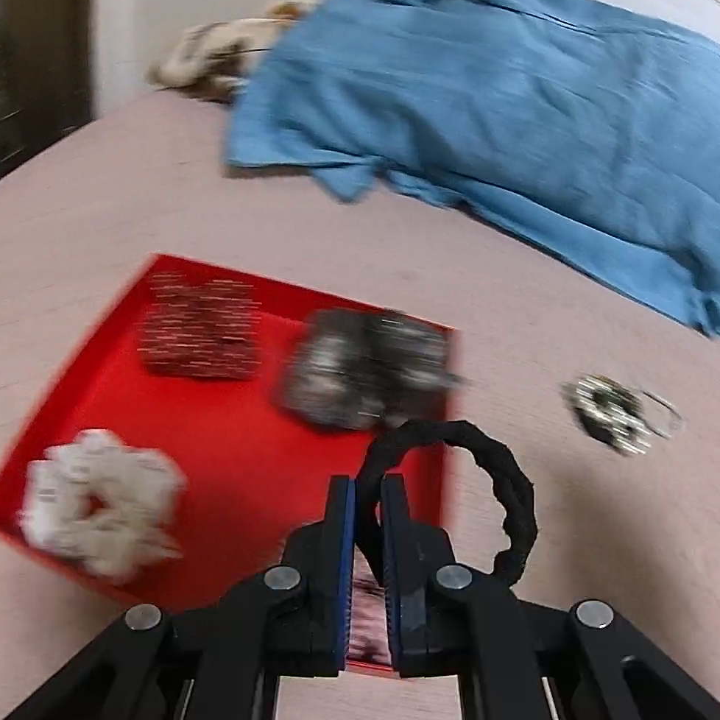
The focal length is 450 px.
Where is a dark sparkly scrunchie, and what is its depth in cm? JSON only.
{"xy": [366, 368], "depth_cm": 27.1}
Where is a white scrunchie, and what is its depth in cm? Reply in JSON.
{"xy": [101, 512], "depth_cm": 18.2}
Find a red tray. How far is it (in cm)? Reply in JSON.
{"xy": [130, 372], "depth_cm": 27.0}
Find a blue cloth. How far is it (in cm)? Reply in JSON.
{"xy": [557, 121], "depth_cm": 45.4}
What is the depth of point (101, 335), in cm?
25.5
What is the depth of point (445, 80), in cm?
47.9
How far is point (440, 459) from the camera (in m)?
0.26
